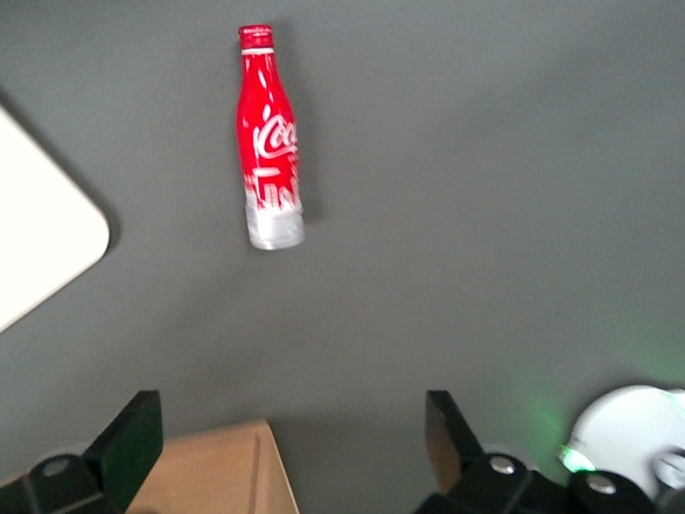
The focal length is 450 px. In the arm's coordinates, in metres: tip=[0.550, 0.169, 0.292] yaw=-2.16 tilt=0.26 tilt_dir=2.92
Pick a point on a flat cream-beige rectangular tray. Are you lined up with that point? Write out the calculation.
Flat cream-beige rectangular tray: pixel (20, 244)
Going straight down, the gripper lands at: (277, 201)
Offset right in the image ≈ -0.250 m
Offset up in the image ≈ -0.043 m
Image right, in the arm's axes = (cos(yaw), sin(yaw)) = (cos(-2.16), sin(-2.16)) = (-0.556, -0.831)
Image up, in the arm's axes = (-sin(yaw), cos(yaw)) = (0.831, -0.556)
Move = offset right × image right + offset up × image up = -0.250 × (-0.556, -0.831) + (-0.043) × (0.831, -0.556) = (0.103, 0.232) m
Goal = tip + move = (0.550, 0.169) + (0.103, 0.232) = (0.653, 0.401) m
Distance to move = √(0.103² + 0.232²) = 0.254 m
Lined up (within 0.02 m)? 0.254 ≥ 0.02, so no
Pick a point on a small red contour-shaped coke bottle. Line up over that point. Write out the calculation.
Small red contour-shaped coke bottle: pixel (268, 139)
Going straight down, the gripper lands at: (277, 201)
Offset right in the image ≈ -0.005 m
Offset up in the image ≈ 0.054 m
Image right, in the arm's axes = (cos(yaw), sin(yaw)) = (cos(-2.16), sin(-2.16)) = (-0.556, -0.831)
Image up, in the arm's axes = (-sin(yaw), cos(yaw)) = (0.831, -0.556)
Move = offset right × image right + offset up × image up = -0.005 × (-0.556, -0.831) + 0.054 × (0.831, -0.556) = (0.048, -0.026) m
Goal = tip + move = (0.550, 0.169) + (0.048, -0.026) = (0.598, 0.143) m
Distance to move = √(0.048² + (-0.026)²) = 0.055 m
Lined up before moving (within 0.02 m)? 0.055 ≥ 0.02, so no
